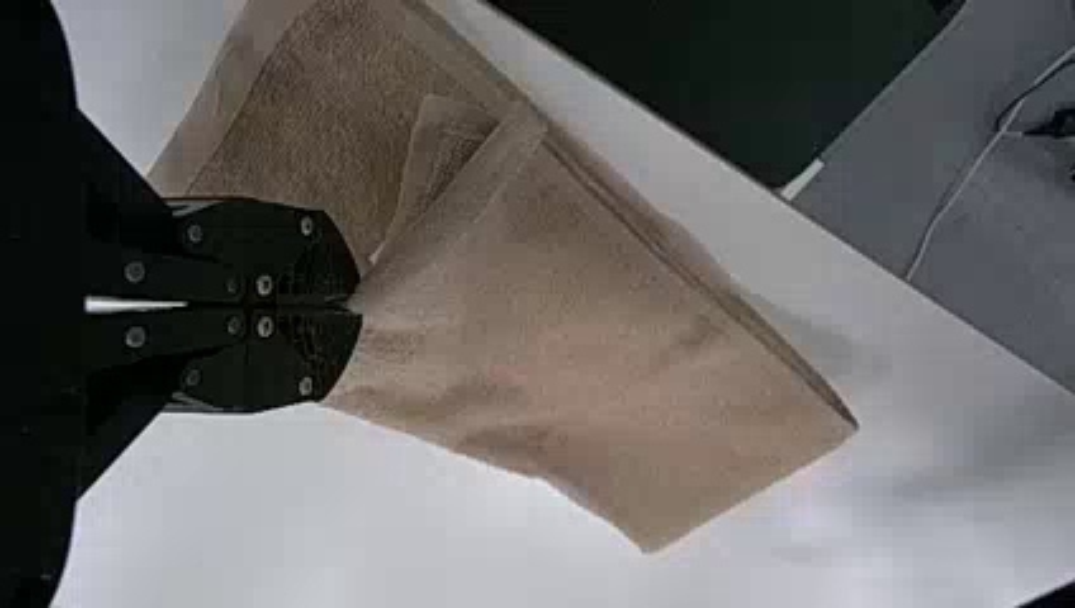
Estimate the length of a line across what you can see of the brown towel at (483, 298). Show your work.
Physical span ≈ 39.9 cm
Edge pixels: (218, 67), (724, 508)
Apparent span = √((724 − 218)² + (508 − 67)²) = 671 px
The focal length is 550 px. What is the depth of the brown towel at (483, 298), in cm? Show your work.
Distance = focal length × physical span / apparent span = 550 × 39.9 / 671 = 32.7 cm
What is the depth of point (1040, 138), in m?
1.16
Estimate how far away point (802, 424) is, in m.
0.35
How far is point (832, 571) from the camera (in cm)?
55.0
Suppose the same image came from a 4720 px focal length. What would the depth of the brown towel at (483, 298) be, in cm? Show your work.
Distance = focal length × physical span / apparent span = 4720 × 39.9 / 671 = 280.7 cm
